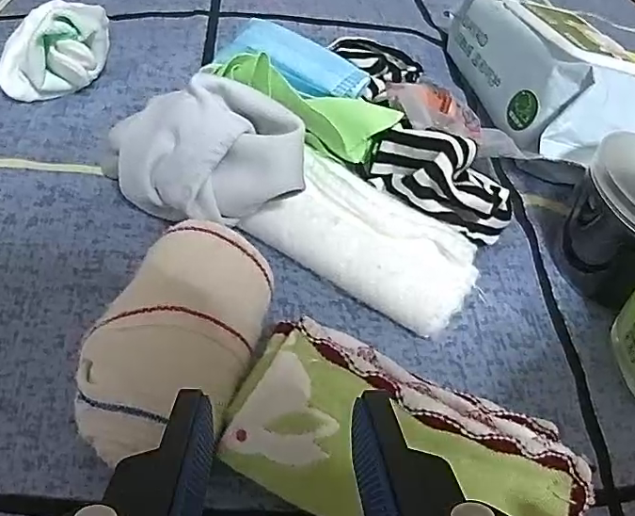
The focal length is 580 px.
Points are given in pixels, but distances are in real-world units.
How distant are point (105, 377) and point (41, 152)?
15.7 centimetres

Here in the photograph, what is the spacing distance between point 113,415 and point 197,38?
271 mm

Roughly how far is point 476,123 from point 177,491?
242 mm

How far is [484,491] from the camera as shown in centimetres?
15.4

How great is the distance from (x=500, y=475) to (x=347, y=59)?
244mm

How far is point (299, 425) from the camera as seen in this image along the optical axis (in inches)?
6.39

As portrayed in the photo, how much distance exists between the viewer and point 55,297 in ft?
0.69

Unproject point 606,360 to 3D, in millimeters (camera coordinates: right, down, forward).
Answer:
(132, 46, 238)

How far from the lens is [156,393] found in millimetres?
152

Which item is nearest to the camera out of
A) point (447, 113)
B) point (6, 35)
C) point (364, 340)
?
point (364, 340)

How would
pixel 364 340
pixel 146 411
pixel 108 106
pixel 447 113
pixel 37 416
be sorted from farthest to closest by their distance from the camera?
pixel 108 106
pixel 447 113
pixel 364 340
pixel 37 416
pixel 146 411

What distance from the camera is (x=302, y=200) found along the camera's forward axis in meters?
0.24

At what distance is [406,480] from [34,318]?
0.17 m

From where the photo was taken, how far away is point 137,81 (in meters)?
0.31

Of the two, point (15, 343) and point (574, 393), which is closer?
point (15, 343)

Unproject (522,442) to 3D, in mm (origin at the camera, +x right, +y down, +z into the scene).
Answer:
(61, 54, 158)

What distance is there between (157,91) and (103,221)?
104 millimetres

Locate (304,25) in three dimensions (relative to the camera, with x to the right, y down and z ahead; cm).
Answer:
(-0.7, -15.9, 37.5)

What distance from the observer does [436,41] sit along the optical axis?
391 millimetres

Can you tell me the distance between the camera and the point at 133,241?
234mm

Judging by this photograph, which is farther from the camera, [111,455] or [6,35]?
[6,35]

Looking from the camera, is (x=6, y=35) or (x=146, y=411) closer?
(x=146, y=411)

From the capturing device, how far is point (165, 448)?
9.7 centimetres
